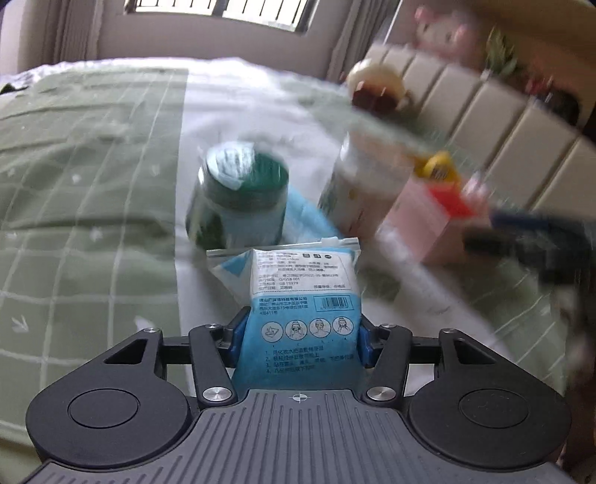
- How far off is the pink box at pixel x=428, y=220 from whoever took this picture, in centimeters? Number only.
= 28.7
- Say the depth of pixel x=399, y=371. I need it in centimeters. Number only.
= 7.0
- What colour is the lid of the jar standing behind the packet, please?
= Dark green
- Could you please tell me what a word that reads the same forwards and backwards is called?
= A palindrome
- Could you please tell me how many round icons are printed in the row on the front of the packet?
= There are four round icons in the row.
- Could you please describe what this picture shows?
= A gripper is holding a printed plastic packet above a bed, with a jar, a box and other items lying on the patterned bedding behind it.
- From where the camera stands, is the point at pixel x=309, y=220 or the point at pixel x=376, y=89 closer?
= point at pixel x=309, y=220
